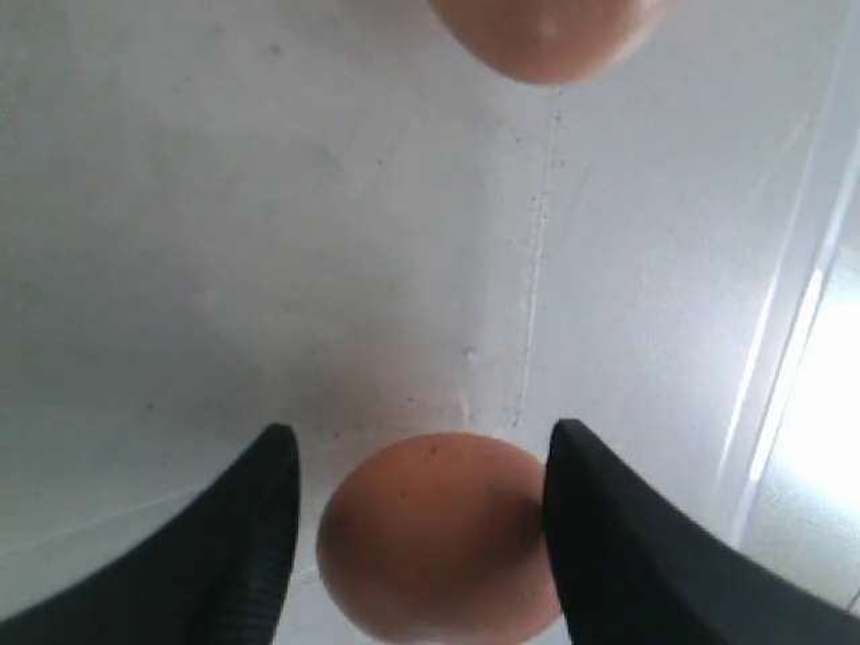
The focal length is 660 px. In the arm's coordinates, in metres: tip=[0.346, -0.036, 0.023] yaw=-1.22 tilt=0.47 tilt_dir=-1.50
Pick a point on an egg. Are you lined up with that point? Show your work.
Egg: at (437, 551)
Spot straight below the gripper: (425, 471)
Error right in the image ≈ -0.005 m
Error up in the image ≈ -0.002 m
Image right, in the arm's axes = (cos(yaw), sin(yaw)) = (cos(-1.22), sin(-1.22)) = (0.344, -0.939)
Image up, in the arm's axes = (-sin(yaw), cos(yaw)) = (0.939, 0.344)
Move = error right × image right + error up × image up = -0.005 × (0.344, -0.939) + (-0.002) × (0.939, 0.344) = (-0.004, 0.004) m
New position = tip + move = (0.346, -0.036) + (-0.004, 0.004) = (0.342, -0.032) m
Length of the move = √((-0.004)² + 0.004²) = 0.006 m
Lined up (within 0.02 m)? 0.006 < 0.02, so yes
